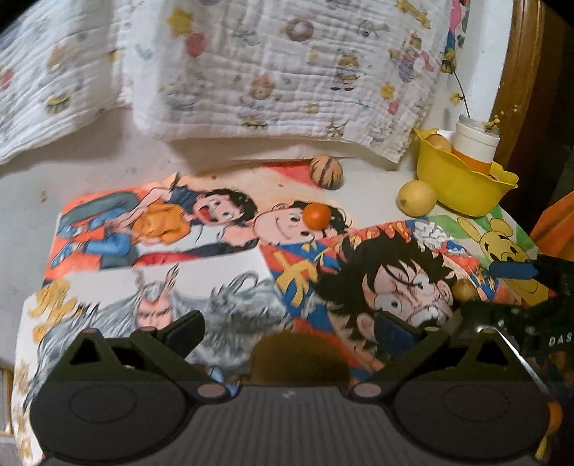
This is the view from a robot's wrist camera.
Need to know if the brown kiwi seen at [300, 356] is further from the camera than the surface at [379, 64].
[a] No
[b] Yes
[a]
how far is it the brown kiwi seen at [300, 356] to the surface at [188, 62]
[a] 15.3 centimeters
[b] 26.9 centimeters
[b]
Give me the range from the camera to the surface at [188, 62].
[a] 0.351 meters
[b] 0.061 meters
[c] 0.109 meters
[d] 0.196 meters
[d]
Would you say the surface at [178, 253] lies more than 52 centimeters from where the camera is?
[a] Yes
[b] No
[b]
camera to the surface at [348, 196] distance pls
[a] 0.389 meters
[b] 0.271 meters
[a]
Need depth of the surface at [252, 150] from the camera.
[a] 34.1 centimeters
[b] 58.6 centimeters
[a]
